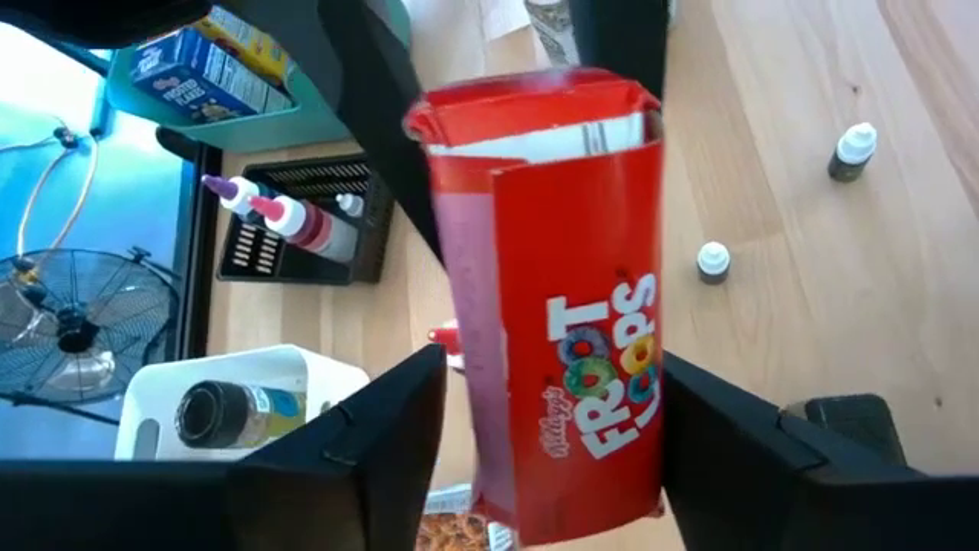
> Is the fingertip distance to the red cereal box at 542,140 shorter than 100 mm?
yep
